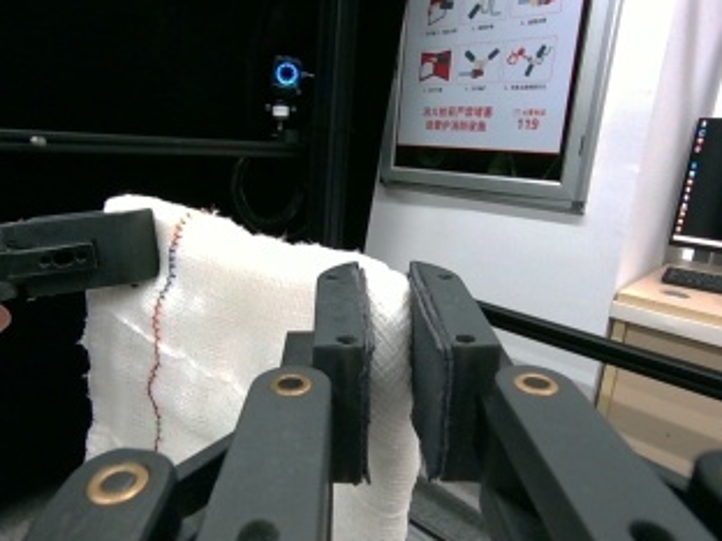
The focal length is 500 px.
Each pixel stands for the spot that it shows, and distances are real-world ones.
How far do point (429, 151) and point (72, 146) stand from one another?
3.024 feet

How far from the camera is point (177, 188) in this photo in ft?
4.092

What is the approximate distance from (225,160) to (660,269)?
1232 millimetres

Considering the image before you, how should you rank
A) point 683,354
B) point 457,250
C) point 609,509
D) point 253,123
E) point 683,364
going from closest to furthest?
point 609,509 → point 683,364 → point 683,354 → point 253,123 → point 457,250

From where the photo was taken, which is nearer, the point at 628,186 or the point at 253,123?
the point at 628,186

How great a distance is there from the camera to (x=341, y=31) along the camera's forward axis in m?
1.255

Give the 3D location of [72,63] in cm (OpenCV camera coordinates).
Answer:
(-58.5, -42.0, 99.0)

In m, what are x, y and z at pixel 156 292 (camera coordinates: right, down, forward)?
(-0.070, 0.007, 0.168)

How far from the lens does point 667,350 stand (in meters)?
1.154

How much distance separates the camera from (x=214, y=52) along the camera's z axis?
1.211 m

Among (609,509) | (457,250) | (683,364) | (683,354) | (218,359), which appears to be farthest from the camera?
(457,250)

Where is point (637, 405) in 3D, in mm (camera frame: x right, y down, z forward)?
(669, 329, 1238)

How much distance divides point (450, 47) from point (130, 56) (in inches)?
31.88

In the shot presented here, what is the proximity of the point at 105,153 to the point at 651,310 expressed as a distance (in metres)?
1.230

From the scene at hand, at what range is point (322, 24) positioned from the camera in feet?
4.148

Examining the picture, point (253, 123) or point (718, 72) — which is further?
point (718, 72)

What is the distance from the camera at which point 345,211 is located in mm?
1412

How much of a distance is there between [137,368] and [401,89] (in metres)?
1.451

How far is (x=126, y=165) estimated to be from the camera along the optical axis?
114.1 centimetres

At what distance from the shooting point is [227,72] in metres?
1.253

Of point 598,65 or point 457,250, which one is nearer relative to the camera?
point 598,65

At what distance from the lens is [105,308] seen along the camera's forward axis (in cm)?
17.5

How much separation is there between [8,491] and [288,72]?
1317mm
